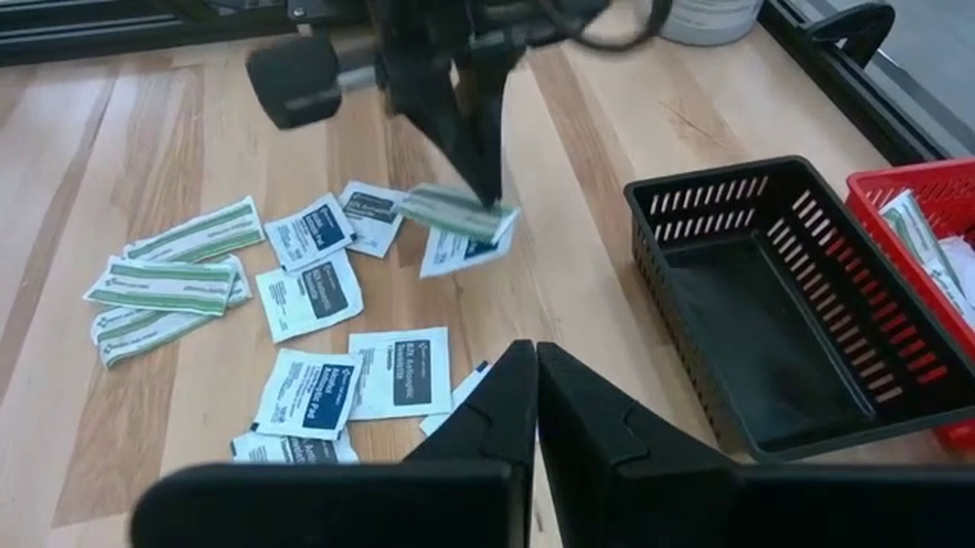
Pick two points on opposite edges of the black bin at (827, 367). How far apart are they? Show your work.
Physical size ≈ 15.5 cm
Edges: (735, 165), (862, 442)
Size in the image = √((862 − 735)² + (442 − 165)²) = 305 px
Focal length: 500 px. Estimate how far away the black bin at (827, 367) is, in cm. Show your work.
Distance from the camera = focal length × physical size ÷ size in the image = 500 × 15.5 ÷ 305 = 25.4 cm
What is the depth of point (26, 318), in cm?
29.4
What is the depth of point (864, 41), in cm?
41.2
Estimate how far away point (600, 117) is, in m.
0.389
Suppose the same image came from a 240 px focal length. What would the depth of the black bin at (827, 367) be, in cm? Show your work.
Distance from the camera = focal length × physical size ÷ size in the image = 240 × 15.5 ÷ 305 = 12.2 cm
